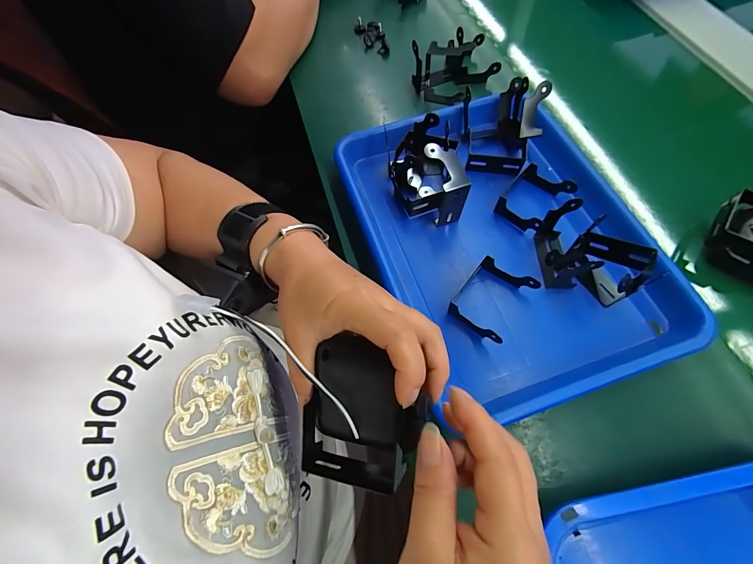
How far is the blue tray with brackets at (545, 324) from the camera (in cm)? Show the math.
Edge pixels: (421, 115), (606, 385)
Real size ≈ 31.2 cm
Apparent size = √((606 - 421)² + (385 - 115)²) = 327 px
Focal length ≈ 340 px
Distance from the camera = focal length × real size / apparent size = 340 × 31.2 / 327 = 32.4 cm
